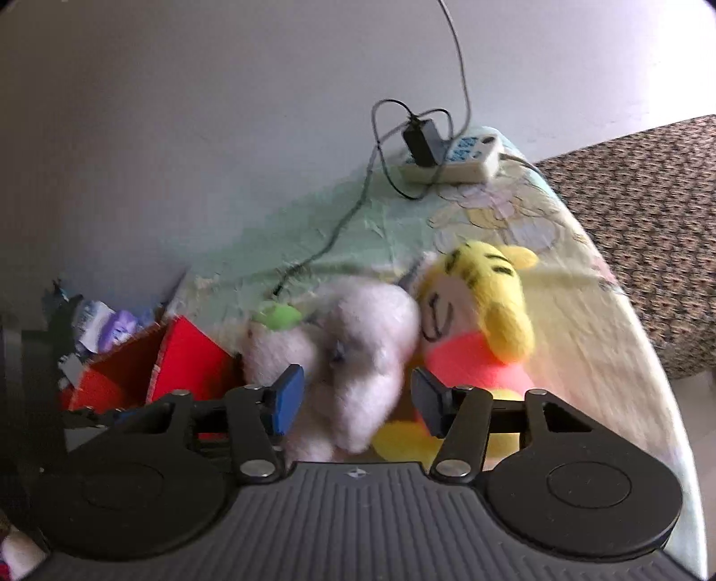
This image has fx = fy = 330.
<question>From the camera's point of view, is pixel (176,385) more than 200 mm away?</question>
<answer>yes</answer>
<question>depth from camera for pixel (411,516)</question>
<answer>44 mm</answer>
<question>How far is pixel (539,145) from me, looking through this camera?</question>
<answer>568 mm</answer>
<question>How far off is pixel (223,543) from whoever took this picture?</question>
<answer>36 mm</answer>
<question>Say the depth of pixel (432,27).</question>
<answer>423 mm</answer>
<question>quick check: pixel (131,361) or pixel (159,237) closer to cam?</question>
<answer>pixel (131,361)</answer>
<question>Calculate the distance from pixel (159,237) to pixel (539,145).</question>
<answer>892 mm</answer>
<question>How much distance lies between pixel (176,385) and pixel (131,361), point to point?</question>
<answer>183 mm</answer>
